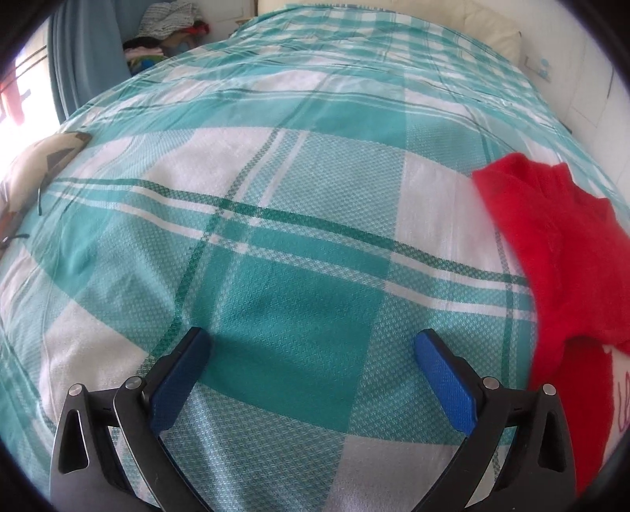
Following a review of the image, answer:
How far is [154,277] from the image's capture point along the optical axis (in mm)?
100

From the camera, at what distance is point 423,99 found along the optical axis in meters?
0.204

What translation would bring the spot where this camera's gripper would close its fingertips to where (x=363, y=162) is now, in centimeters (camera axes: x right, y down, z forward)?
(3.3, -9.8, 1.2)

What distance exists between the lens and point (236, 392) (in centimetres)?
8.7

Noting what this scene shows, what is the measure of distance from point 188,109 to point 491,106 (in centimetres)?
43.8

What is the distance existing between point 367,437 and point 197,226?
0.423 ft

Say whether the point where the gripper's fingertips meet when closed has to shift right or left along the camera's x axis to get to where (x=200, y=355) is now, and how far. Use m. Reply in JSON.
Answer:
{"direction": "left", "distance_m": 0.045}

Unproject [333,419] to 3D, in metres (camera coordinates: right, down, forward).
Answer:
(0.009, 0.062, 0.081)

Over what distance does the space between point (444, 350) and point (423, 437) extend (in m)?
0.040

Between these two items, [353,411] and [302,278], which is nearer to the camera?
[353,411]

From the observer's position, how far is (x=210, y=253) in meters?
0.112

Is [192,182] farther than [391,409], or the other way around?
[192,182]

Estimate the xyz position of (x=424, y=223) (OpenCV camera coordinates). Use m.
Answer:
(0.061, -0.021, 0.122)

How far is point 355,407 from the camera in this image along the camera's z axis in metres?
0.083

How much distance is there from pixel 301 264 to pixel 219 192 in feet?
0.225

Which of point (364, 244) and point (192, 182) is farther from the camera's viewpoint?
point (192, 182)

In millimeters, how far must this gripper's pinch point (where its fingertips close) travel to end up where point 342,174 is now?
89

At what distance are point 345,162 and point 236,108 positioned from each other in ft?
0.442

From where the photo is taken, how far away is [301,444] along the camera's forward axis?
0.076 metres

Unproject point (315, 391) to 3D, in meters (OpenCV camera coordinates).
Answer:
(0.002, 0.051, 0.087)

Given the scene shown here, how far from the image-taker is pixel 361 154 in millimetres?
146

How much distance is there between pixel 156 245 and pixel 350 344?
109 millimetres

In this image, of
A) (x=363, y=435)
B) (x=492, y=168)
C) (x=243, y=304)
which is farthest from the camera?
(x=492, y=168)

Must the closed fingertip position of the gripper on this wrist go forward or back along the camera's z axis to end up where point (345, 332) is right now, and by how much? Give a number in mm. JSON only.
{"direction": "back", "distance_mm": 34}

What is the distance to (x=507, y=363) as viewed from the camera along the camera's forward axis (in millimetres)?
85

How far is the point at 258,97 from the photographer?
206 millimetres

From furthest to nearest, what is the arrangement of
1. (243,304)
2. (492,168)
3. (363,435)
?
(492,168) → (243,304) → (363,435)
